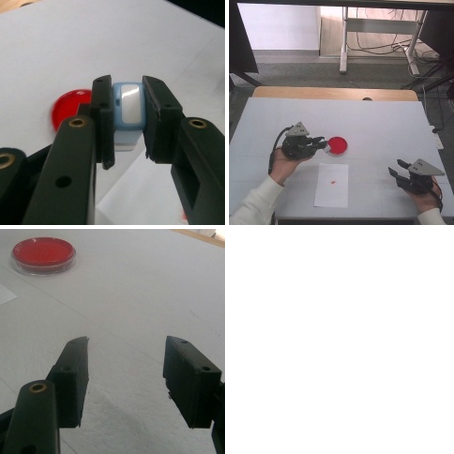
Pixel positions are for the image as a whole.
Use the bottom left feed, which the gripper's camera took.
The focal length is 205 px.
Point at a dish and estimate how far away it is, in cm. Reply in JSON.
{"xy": [43, 251], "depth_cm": 26.0}
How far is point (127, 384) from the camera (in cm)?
15.4
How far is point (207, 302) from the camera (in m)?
0.235
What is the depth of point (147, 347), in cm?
18.1
